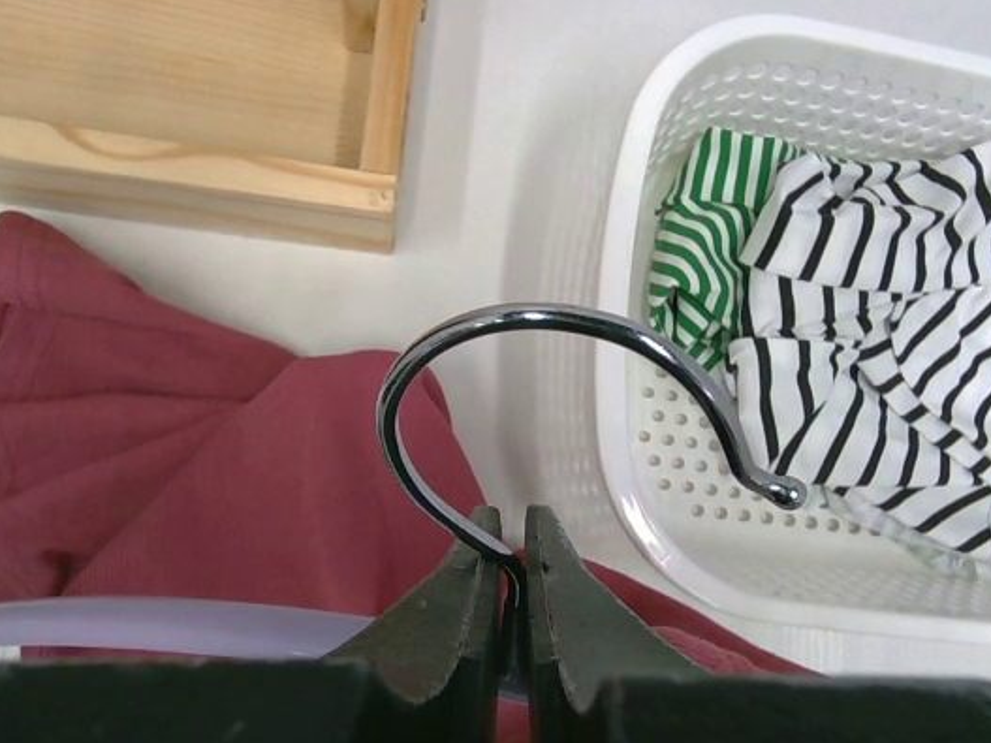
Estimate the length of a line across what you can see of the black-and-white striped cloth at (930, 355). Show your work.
Physical size ≈ 17.6 cm
Endpoints: (930, 164), (930, 537)
Apparent size = 537 - 164 = 373 px
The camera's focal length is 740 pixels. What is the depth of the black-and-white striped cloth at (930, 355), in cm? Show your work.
Distance from the camera = focal length * physical size / apparent size = 740 * 17.6 / 373 = 34.9 cm
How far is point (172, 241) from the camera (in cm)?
32.4
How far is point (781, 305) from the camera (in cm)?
31.4
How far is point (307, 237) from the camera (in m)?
0.327
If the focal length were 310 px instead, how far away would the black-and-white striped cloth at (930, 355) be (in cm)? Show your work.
Distance from the camera = focal length * physical size / apparent size = 310 * 17.6 / 373 = 14.6 cm
